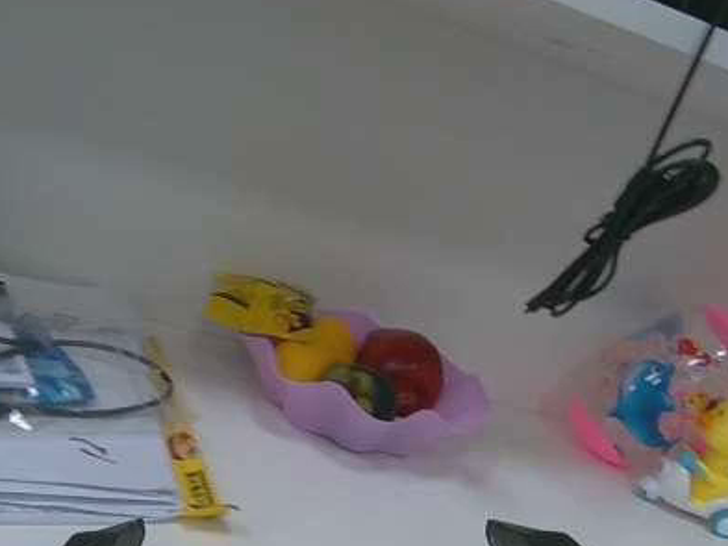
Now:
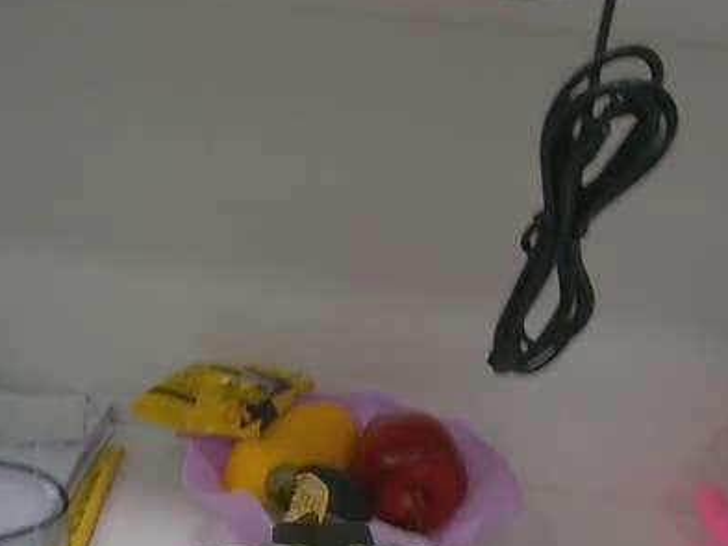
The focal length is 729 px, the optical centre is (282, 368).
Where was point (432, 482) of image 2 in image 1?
[426, 384]
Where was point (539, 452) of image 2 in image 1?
[463, 368]
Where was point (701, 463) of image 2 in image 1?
[564, 383]
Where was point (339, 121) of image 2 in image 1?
[376, 90]
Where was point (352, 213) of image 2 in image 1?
[369, 167]
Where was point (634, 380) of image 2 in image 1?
[537, 321]
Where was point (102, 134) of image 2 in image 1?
[170, 57]
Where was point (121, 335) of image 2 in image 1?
[149, 239]
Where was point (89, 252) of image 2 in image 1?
[134, 161]
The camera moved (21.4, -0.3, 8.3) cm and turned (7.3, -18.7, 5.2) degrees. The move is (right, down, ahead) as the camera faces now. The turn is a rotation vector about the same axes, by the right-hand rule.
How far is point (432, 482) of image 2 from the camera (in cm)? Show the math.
In image 1: (426, 384)
Lens distortion: small
Without the rotation = (426, 384) rotated by (-7.3, 18.7, -5.2) degrees = (710, 460)
Disparity in x = 710 − 432 = 278 px
Pixels from centre = 710 − 282 = 428 px
Depth = (focal length × move right − pixels from centre × move ahead) ÷ disparity = (729 × 21.4 − 428 × 8.3) ÷ 278 = (15600.6 − 3552.4) ÷ 278 = 12048.2 ÷ 278 = 43.3 cm
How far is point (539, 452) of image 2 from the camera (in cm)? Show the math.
In image 1: (463, 368)
Lens distortion: small
Without the rotation = (463, 368) rotated by (-7.3, 18.7, -5.2) degrees = (755, 438)
Disparity in x = 755 − 539 = 216 px
Pixels from centre = 755 − 282 = 473 px
Depth = (focal length × move right − pixels from centre × move ahead) ÷ disparity = (729 × 21.4 − 473 × 8.3) ÷ 216 = (15600.6 − 3925.9) ÷ 216 = 11674.7 ÷ 216 = 54.0 cm
